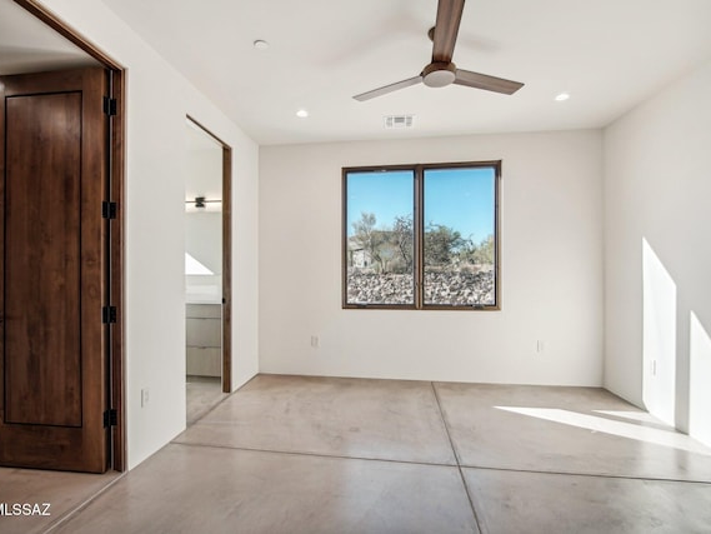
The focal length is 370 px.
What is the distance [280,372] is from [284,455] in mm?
1983

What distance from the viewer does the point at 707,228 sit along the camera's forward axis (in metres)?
2.78

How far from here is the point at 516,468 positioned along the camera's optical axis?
2428 millimetres

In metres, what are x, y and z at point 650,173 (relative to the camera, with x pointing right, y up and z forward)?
(2.59, 0.83, 3.38)

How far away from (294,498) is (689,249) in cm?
335

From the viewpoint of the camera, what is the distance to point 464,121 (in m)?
3.85

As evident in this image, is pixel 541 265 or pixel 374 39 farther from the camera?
pixel 541 265

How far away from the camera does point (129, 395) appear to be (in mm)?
2281

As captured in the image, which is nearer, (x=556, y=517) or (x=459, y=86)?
(x=556, y=517)

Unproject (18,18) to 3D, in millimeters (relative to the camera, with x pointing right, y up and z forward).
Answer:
(-1724, 1270, 1832)

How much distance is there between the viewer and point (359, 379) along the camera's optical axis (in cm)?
431

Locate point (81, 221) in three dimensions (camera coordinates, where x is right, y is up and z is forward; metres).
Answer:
(-1.66, 0.27, 2.19)

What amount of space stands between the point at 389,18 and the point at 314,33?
0.48 meters

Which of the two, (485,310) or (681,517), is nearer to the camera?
(681,517)

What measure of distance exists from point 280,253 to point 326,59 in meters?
2.36

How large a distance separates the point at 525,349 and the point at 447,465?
7.20ft

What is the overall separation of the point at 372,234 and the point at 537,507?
9.95 feet

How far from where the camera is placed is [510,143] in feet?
13.8

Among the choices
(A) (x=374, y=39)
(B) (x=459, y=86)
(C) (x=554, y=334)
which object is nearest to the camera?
(A) (x=374, y=39)

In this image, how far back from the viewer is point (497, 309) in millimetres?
4215

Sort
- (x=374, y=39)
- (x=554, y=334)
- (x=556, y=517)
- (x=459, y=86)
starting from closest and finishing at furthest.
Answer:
(x=556, y=517), (x=374, y=39), (x=459, y=86), (x=554, y=334)

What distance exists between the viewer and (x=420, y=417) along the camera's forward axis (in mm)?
3242

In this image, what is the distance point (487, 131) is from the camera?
4.16m
